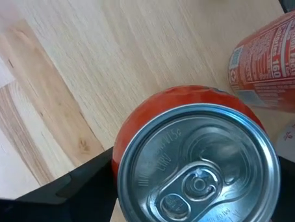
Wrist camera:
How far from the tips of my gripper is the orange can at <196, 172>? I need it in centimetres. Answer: 3.2 centimetres
